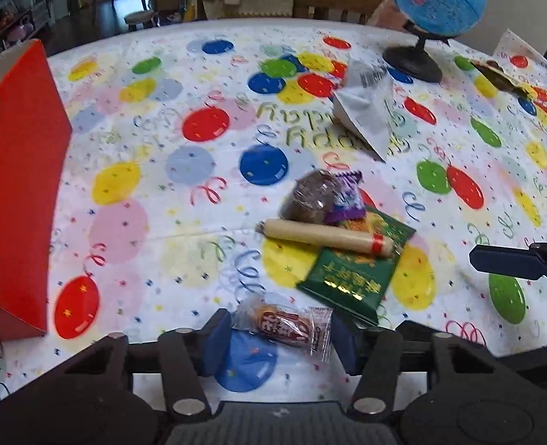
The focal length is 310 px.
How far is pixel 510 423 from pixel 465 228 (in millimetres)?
211

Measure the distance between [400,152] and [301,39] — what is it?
0.255 m

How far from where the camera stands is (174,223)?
198 mm

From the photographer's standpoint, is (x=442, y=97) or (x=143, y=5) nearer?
(x=442, y=97)

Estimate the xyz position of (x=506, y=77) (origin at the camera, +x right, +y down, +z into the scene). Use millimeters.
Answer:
(419, -273, 396)

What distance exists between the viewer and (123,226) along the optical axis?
0.193 metres

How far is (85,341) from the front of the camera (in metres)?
0.147

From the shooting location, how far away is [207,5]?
1434mm

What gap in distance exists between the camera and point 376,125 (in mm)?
246

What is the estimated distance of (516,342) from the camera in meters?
0.162

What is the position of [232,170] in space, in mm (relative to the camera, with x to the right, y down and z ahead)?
(-31, -39, 228)

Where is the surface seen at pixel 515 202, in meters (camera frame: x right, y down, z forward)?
(0.246, -0.025, 0.244)

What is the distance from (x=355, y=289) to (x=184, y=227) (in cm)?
11.4

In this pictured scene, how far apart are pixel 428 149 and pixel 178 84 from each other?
265 millimetres

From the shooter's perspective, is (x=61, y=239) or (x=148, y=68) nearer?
(x=61, y=239)

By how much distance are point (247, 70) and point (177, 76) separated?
0.260 feet

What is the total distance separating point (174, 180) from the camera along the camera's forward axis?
0.219 metres

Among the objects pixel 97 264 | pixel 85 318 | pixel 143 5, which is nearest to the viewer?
pixel 85 318

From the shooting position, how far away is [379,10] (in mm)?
659

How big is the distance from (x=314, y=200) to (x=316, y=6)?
0.739 m

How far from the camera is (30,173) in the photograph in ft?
0.534

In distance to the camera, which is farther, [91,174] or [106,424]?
[91,174]

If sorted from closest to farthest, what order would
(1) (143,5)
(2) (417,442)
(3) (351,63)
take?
(2) (417,442)
(3) (351,63)
(1) (143,5)
